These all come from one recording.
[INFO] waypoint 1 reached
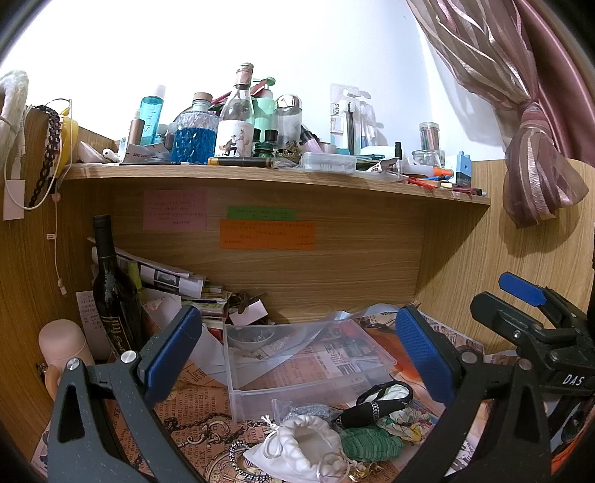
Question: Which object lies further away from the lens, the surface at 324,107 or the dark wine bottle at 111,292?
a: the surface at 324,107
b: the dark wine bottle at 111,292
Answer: a

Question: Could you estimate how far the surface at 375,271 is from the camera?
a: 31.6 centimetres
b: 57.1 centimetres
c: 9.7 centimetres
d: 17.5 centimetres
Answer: b

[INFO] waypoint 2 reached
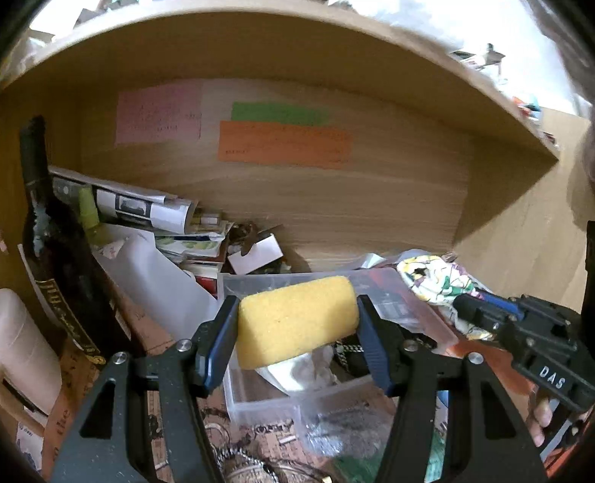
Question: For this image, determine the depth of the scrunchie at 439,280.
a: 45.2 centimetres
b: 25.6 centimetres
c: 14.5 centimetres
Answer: c

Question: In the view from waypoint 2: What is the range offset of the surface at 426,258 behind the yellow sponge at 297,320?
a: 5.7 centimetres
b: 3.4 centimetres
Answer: a

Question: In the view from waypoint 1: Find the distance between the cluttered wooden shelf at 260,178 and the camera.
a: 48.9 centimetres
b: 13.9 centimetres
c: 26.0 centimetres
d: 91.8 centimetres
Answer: c

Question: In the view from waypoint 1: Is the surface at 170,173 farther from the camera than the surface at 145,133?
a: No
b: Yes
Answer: a

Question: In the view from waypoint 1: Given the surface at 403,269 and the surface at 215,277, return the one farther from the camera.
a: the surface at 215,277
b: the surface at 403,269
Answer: b

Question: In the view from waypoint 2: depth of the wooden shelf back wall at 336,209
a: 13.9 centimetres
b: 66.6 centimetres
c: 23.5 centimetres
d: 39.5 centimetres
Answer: d

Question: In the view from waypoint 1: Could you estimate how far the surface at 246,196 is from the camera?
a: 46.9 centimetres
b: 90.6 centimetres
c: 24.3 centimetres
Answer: a

